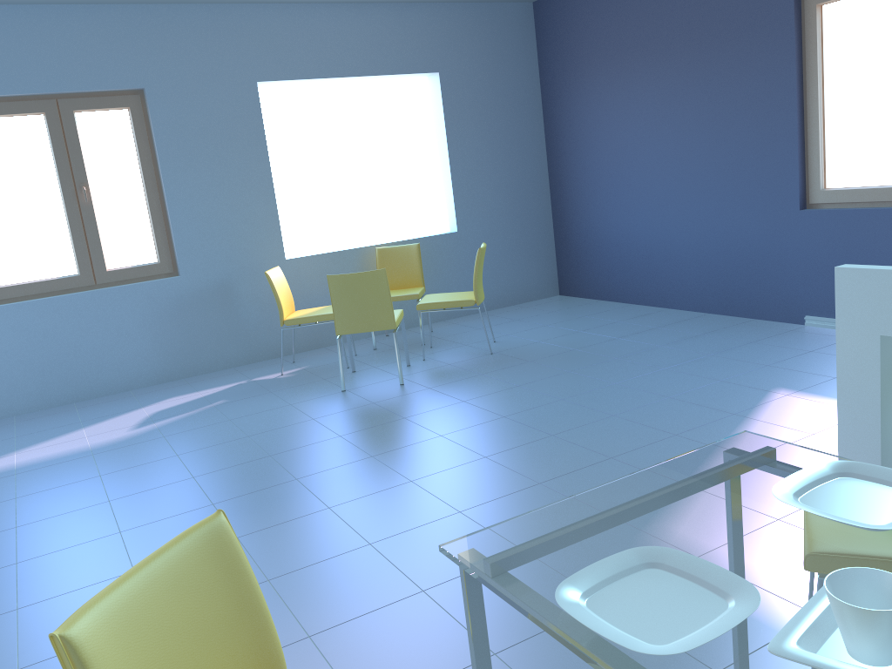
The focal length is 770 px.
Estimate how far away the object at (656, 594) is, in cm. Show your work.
Edge pixels: (555, 592), (759, 603)
Physical size ≈ 26.8 cm
Size in pixels = √((759 - 555)² + (603 - 592)²) = 204 px
Distance from the camera = focal length × physical size / size in pixels = 770 × 26.8 / 204 = 101.2 cm
